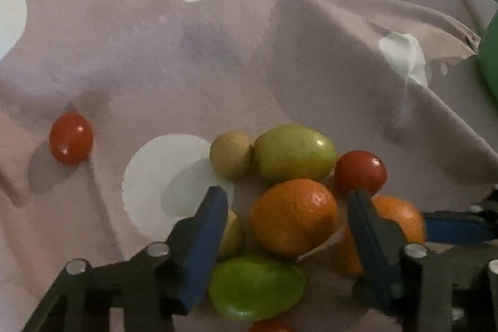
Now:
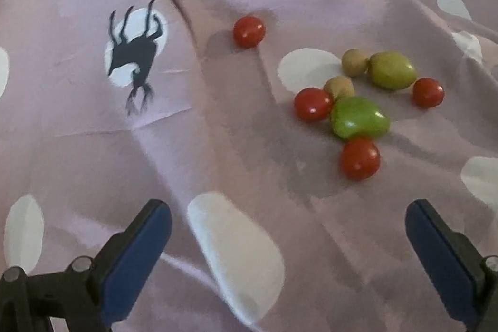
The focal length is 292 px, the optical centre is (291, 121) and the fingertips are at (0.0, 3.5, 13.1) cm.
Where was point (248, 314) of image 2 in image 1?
out of view
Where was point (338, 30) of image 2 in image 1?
[204, 87]
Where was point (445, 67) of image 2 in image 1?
[379, 105]
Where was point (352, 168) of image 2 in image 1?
out of view
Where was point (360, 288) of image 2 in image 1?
out of view
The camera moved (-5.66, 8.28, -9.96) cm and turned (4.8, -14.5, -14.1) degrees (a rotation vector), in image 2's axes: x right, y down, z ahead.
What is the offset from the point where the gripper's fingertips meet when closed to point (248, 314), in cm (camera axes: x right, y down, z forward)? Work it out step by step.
In image 1: out of view, so can't triangulate
Depth by eye ≈ 11.2 cm
Right of the camera ≈ -2.0 cm
Down from the camera ≈ 8.9 cm
Offset = (right, down, depth) - fingertips = (-2.0, 8.9, 11.2) - (0.0, 3.5, 13.1) = (-2.0, 5.4, -1.9) cm
Would closing now pinch that exact spot? no
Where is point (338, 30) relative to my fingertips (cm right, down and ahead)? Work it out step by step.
In image 1: (204, 87)
Lens distortion: small
Corrected for the turn = (204, 87) rotated by (-4.8, 14.5, 14.1) degrees = (287, 102)
Shift in y = 102 - 30 = 72 px
Pixels from centre = 102 - 121 = -19 px
Depth = (focal length · move down - pixels from centre · move ahead) / shift = (292 · 8.28 - (-19) · (-9.96)) / 72 = (2417.76 - 189.24) / 72 = 2228.52 / 72 = 31.0 cm
Right of the camera ≈ 5.1 cm
Down from the camera ≈ -10.0 cm
Offset = (right, down, depth) - fingertips = (5.1, -10.0, 31.0) - (0.0, 3.5, 13.1) = (5.1, -13.5, 17.9) cm
Would closing now pinch that exact spot? no
